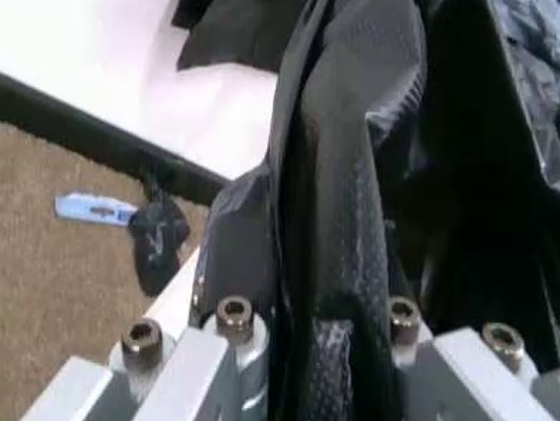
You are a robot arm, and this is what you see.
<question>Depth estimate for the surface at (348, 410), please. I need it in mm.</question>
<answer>89</answer>
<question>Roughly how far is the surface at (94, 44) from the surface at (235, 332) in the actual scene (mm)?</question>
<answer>414</answer>
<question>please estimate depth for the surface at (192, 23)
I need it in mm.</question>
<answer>393</answer>
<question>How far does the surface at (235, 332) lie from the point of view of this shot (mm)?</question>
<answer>90</answer>
